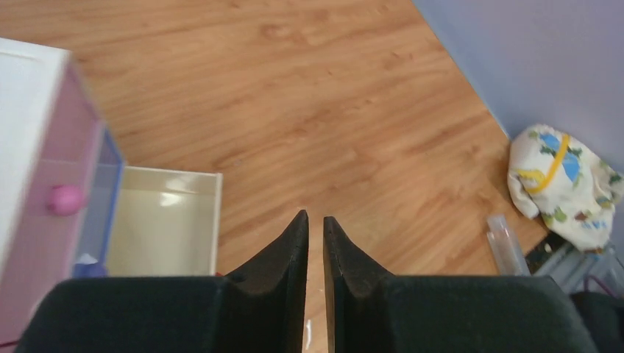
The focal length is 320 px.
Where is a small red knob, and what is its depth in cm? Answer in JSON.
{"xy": [68, 200], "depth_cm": 18.4}
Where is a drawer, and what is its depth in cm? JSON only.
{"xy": [42, 250], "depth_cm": 17.3}
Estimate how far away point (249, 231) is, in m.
0.414
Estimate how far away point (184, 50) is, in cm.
47.4
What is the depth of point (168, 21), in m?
0.482
